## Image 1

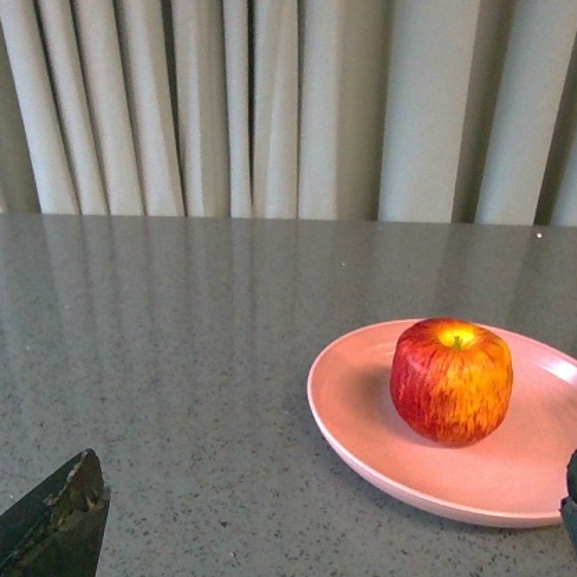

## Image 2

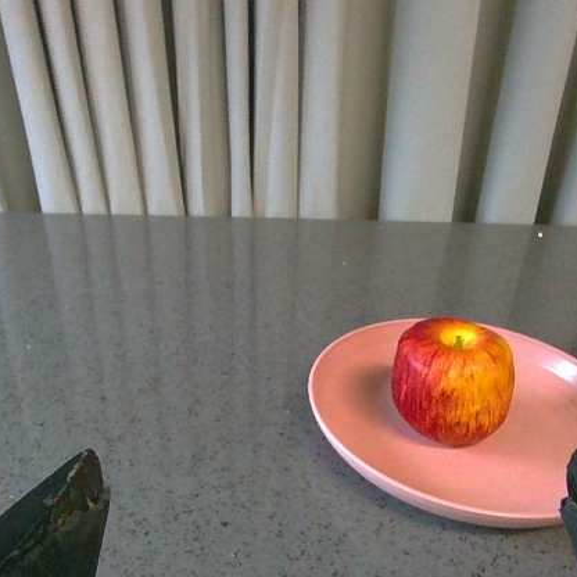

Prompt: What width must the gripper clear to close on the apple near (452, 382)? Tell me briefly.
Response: Around 6.8 centimeters across.

